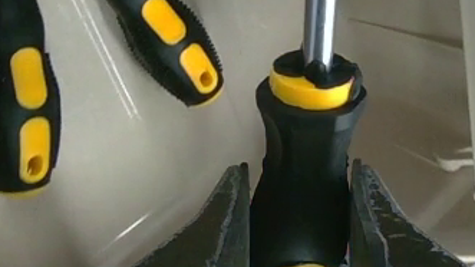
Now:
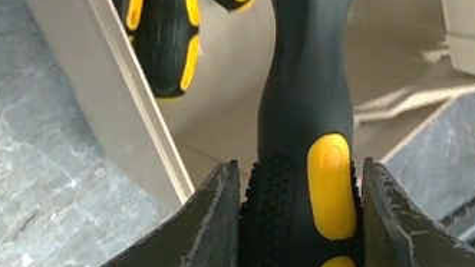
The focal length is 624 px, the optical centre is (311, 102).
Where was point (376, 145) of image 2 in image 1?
out of view
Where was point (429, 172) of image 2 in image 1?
hidden
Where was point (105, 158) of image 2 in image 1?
out of view
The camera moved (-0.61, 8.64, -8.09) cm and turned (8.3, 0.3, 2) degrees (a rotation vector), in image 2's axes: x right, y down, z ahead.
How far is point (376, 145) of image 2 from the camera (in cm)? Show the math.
Same point in image 1: out of view, so can't triangulate
Depth by eye ≈ 29.1 cm
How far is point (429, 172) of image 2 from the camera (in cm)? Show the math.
Same point in image 1: hidden, so can't triangulate
Depth by eye ≈ 51.9 cm
